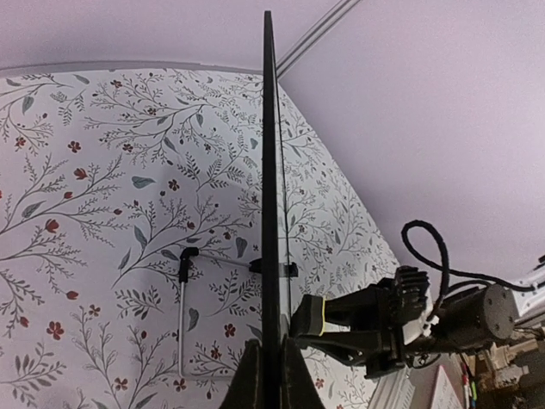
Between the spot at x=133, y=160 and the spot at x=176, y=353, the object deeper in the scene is the spot at x=133, y=160.
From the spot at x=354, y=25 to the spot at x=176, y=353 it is 81.0 centimeters.
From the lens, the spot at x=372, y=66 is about 67.6 centimeters away.
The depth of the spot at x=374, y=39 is 64.7 centimeters.
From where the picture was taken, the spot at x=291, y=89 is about 82.3 centimeters away.
